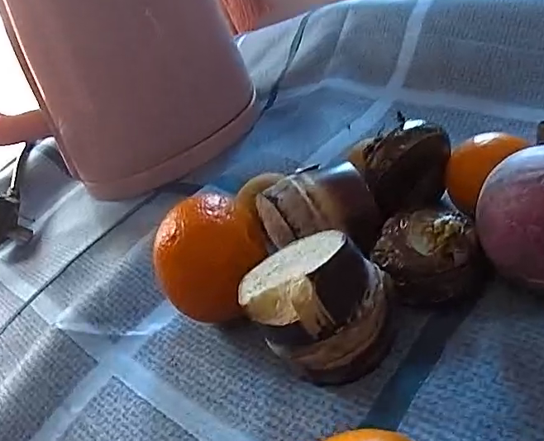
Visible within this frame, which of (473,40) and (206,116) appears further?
(206,116)

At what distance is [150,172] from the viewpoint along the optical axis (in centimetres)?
31.2

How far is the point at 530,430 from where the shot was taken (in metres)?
0.112

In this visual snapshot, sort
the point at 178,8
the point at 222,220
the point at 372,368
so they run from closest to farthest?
1. the point at 372,368
2. the point at 222,220
3. the point at 178,8

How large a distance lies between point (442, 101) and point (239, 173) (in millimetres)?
116

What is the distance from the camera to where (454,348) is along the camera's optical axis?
0.144 m

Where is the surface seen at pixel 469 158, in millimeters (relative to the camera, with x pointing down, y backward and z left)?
(-25, -178, -71)

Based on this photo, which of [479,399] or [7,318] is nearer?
[479,399]

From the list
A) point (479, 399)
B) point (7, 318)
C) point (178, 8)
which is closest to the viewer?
point (479, 399)

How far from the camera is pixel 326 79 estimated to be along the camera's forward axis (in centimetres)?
32.3

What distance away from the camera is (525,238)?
0.427 feet

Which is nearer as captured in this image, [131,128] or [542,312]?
[542,312]

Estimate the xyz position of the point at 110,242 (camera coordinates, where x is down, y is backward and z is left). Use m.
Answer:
(0.009, -0.274, 0.090)

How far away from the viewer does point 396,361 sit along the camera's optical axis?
14.7 centimetres

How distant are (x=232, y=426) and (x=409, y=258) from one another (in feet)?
0.254

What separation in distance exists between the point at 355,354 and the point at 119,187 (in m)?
0.226

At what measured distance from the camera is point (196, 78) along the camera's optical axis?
1.000ft

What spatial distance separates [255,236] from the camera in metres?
0.184

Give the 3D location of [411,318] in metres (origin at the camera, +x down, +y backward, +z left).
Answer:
(0.032, -0.159, -0.045)

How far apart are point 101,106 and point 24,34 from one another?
76 mm

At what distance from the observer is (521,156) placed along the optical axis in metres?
0.140

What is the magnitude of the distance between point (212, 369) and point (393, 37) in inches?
9.18

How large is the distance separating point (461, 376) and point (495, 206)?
0.170ft
